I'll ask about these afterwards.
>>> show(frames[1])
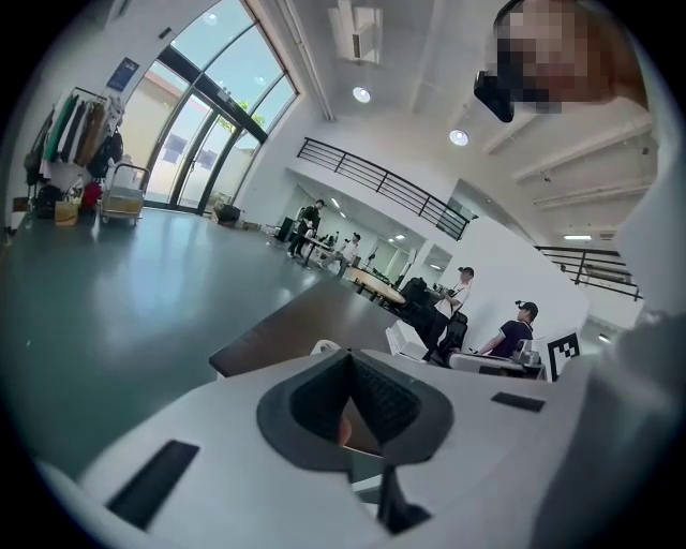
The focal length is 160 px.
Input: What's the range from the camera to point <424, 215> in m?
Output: The camera is 4.67 m from point <424, 215>.
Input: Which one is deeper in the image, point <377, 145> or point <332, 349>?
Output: That would be point <377, 145>.
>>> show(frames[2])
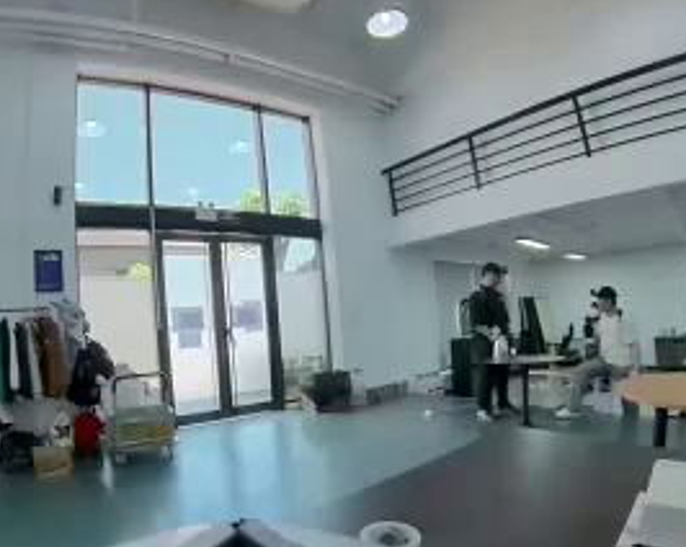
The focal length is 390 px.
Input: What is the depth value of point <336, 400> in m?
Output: That's 5.15 m.
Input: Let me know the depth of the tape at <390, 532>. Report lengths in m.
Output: Estimated at 0.66 m.
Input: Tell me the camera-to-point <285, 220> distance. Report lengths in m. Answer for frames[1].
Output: 6.28 m or so.
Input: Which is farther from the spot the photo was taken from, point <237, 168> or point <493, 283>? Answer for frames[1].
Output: The farther one is point <237, 168>.
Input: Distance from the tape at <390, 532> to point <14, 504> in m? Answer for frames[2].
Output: They're about 2.93 m apart.
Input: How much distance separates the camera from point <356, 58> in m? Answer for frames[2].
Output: Point <356, 58> sits about 6.51 m away.
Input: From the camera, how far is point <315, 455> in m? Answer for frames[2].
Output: Its depth is about 3.32 m.
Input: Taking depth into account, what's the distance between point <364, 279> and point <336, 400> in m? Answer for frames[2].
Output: Roughly 1.96 m in a straight line.
